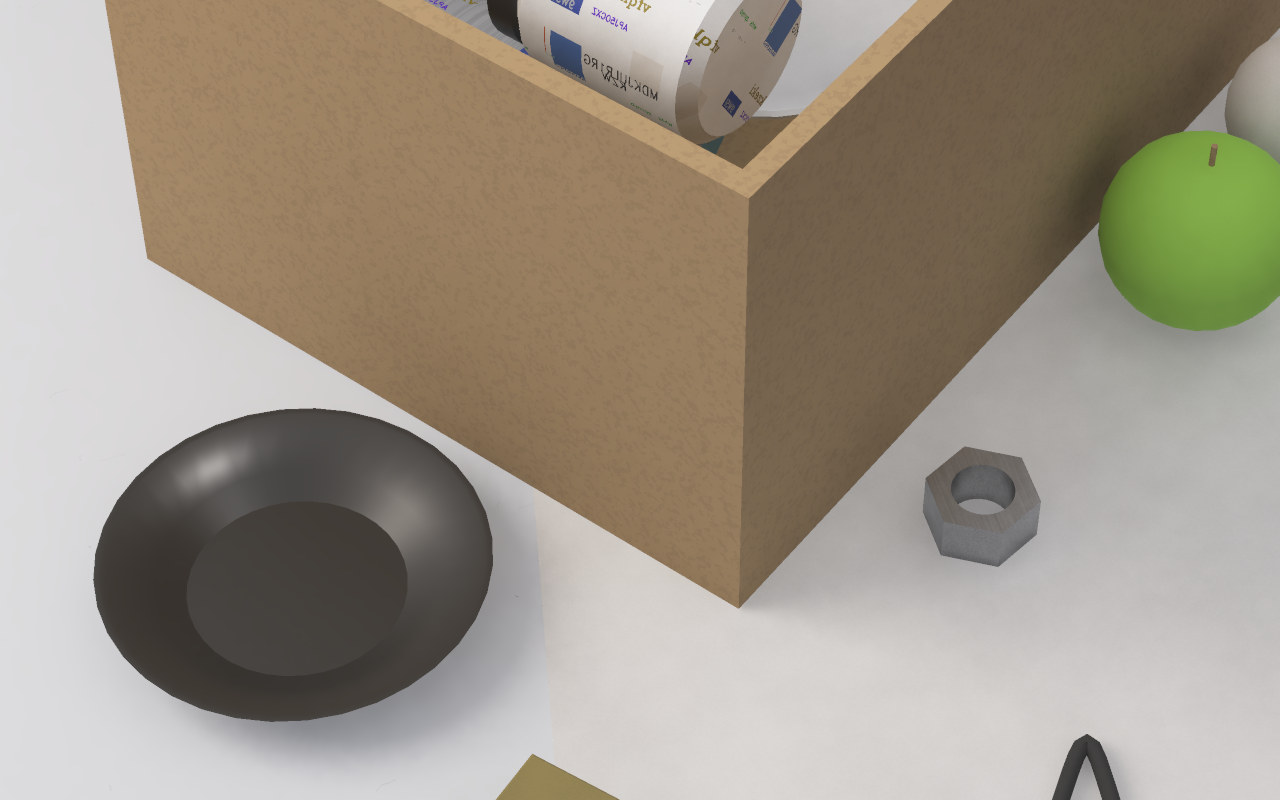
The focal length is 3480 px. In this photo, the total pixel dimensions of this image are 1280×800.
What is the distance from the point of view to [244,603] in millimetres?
1303

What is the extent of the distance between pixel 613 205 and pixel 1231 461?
0.989ft

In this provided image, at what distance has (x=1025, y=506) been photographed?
51.56 inches

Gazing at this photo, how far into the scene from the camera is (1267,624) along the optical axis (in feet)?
4.258

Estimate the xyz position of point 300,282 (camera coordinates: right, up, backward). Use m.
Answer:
(-0.132, 0.046, -1.358)

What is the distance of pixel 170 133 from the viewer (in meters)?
1.349

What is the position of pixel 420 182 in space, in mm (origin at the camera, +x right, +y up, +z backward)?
(-79, 79, -1258)

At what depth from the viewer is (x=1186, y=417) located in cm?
136.5

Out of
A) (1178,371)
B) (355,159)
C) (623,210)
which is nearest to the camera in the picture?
(623,210)

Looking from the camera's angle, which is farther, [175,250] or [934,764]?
[175,250]

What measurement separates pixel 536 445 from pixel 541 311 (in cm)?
7.9

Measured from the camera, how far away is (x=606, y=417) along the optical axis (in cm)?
127.8

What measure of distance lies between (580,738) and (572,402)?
124 millimetres

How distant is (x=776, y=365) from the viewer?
122.4 centimetres

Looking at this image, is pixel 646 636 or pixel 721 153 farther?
pixel 721 153

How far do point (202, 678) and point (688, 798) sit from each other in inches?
7.20

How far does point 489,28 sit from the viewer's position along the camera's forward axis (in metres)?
1.353
